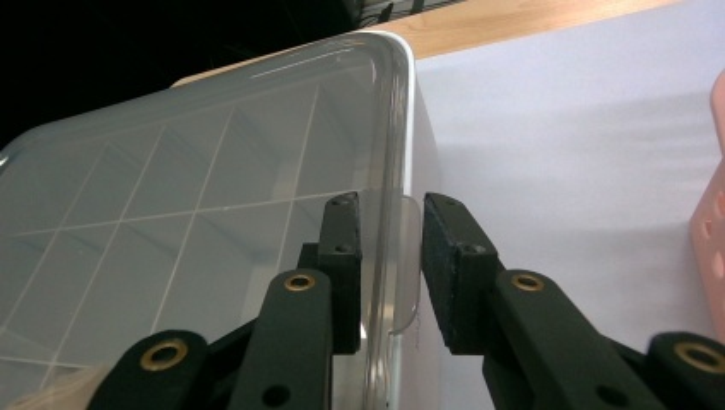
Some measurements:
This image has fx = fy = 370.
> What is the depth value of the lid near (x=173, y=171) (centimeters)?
About 24.7 centimeters.
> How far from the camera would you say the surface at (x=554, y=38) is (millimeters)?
About 232 millimeters.
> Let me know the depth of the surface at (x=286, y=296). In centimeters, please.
About 6.8 centimeters.
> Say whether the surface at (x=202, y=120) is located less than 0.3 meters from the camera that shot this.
Yes.
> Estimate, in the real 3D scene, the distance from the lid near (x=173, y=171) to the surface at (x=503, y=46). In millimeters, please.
About 235 millimeters.
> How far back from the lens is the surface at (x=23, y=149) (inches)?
About 11.2 inches.
